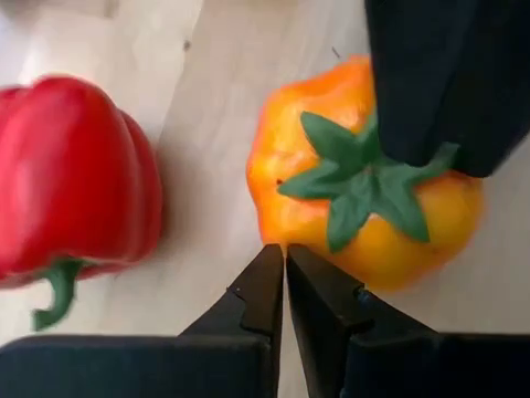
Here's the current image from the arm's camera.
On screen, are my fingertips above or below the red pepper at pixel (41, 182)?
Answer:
below
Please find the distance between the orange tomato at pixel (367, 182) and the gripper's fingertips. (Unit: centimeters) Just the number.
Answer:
3.5
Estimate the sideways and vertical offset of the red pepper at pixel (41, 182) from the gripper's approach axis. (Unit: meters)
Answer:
left: 0.076, up: 0.023
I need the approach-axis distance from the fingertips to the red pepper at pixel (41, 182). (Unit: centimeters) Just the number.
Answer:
1.2
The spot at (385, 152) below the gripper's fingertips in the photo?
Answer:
no
